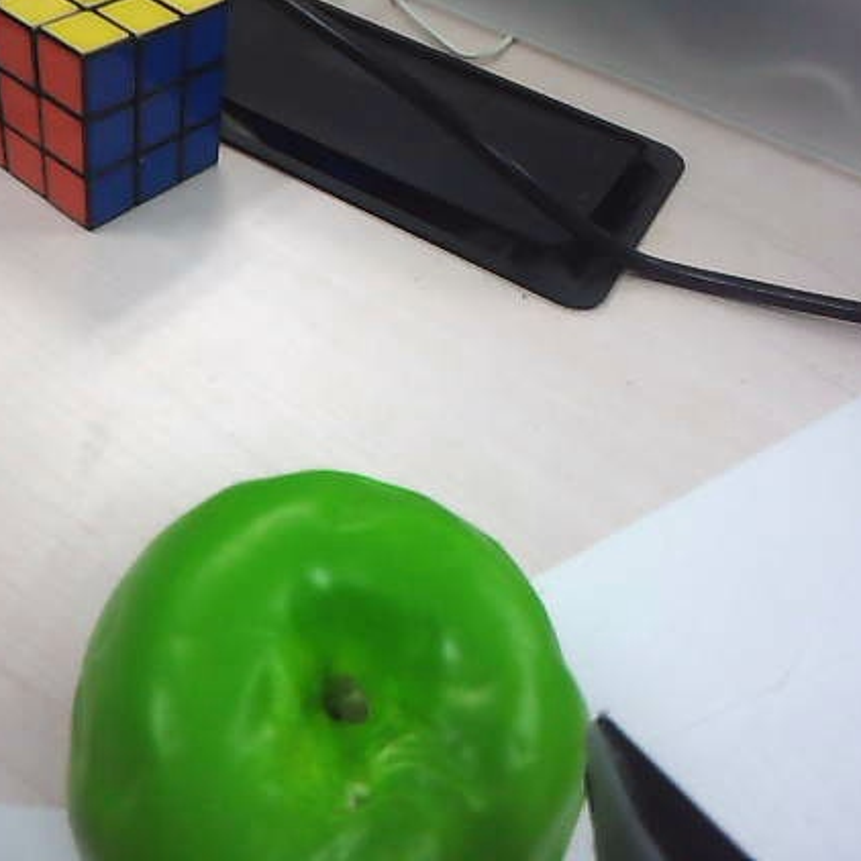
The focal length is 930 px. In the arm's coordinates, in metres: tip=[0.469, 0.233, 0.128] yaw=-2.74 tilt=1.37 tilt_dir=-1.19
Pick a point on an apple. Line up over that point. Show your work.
Apple: pixel (333, 698)
Spot straight below the gripper: (210, 823)
Offset right in the picture ≈ 0.014 m
Offset up in the picture ≈ 0.016 m
Picture right, in the arm's axes = (cos(yaw), sin(yaw)) = (cos(-2.74), sin(-2.74)) = (-0.920, -0.391)
Picture up, in the arm's axes = (-sin(yaw), cos(yaw)) = (0.391, -0.920)
Move = offset right × picture right + offset up × picture up = 0.014 × (-0.920, -0.391) + 0.016 × (0.391, -0.920) = (-0.007, -0.020) m
Target = tip + move = (0.469, 0.233) + (-0.007, -0.020) = (0.462, 0.213) m
Distance to move = √((-0.007)² + (-0.020)²) = 0.021 m
Lined up before moving (within 0.02 m)? 0.021 ≥ 0.02, so no
